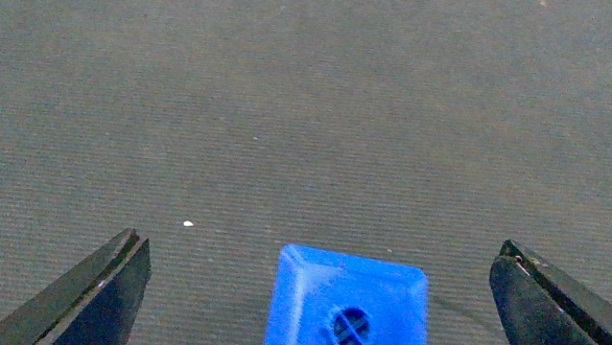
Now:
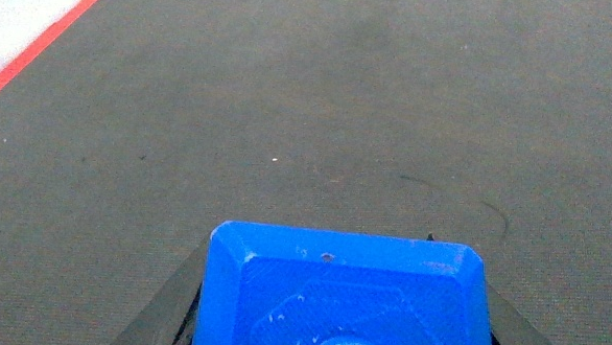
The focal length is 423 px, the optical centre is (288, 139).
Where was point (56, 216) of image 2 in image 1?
out of view
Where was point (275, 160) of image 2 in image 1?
[189, 226]
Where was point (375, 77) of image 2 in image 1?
[389, 46]
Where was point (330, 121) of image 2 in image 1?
[304, 139]
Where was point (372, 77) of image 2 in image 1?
[383, 45]
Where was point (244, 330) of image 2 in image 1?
moved
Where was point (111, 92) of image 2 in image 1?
out of view
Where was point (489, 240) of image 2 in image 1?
out of view
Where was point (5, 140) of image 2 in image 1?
out of view
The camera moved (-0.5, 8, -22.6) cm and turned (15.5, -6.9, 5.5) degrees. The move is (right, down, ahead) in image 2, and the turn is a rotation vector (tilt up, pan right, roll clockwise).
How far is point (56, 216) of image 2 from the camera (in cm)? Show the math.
In image 1: out of view, so can't triangulate
Depth ~ 39.8 cm
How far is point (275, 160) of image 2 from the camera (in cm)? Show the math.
In image 1: (189, 226)
Lens distortion: small
Without the rotation = (189, 226) rotated by (-15.5, 6.9, -5.5) degrees = (250, 360)
Parallax in y = 360 - 160 = 200 px
Pixels from centre = 360 - 139 = 221 px
Depth = (focal length * move down - pixels from centre * move ahead) / parallax = (423 * 8 - 221 * (-22.6)) / 200 = (3384 - (-4994.6)) / 200 = 8378.6 / 200 = 41.9 cm
